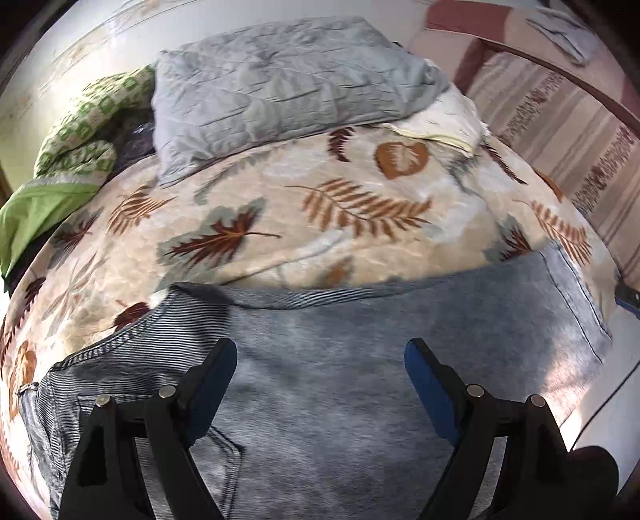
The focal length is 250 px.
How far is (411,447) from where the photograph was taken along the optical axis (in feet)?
0.380

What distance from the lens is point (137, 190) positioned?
14.20 inches

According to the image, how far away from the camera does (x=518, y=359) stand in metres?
0.138

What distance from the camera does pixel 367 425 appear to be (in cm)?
12.8

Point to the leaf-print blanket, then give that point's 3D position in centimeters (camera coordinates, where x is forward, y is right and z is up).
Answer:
(248, 216), at (28.7, -8.7, 7.3)

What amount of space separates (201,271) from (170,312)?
74mm

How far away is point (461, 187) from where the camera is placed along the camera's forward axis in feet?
0.902

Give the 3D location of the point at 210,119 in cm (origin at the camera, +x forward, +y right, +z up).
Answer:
(33.4, -18.9, 27.3)

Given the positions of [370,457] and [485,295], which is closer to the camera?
[370,457]

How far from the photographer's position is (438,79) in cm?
36.9

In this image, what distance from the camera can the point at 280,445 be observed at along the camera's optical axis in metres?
0.123

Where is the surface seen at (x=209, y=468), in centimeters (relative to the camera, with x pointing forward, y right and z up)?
(10.8, -7.0, -12.2)

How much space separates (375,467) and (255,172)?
1.307 feet

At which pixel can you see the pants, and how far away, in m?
[340, 380], 0.148 m

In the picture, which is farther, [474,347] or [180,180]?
[180,180]

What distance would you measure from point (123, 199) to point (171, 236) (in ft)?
0.740

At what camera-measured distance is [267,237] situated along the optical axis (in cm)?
26.0

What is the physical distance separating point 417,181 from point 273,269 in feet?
0.825

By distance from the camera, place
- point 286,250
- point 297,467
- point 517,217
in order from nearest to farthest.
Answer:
point 297,467 → point 286,250 → point 517,217
